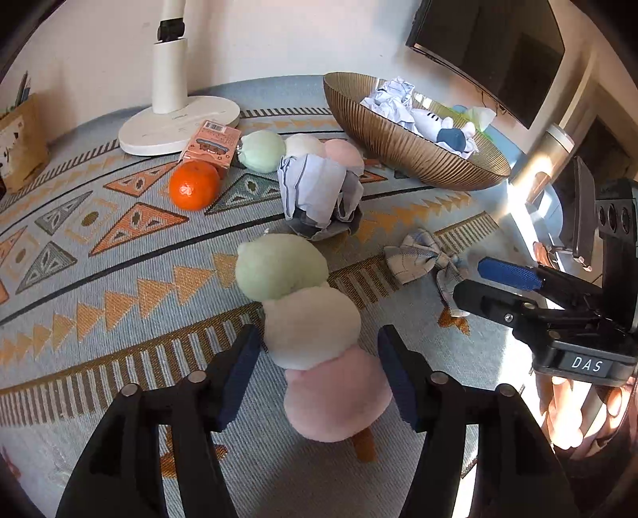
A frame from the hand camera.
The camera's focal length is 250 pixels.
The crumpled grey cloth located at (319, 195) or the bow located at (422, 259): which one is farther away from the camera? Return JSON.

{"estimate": "bow"}

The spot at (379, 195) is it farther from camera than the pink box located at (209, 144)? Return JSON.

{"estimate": true}

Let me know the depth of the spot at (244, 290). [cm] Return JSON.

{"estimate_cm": 11.9}

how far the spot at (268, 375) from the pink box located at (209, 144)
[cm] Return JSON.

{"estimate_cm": 17.9}

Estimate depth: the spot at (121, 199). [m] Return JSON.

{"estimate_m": 0.154}

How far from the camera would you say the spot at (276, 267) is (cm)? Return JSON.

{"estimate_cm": 11.5}

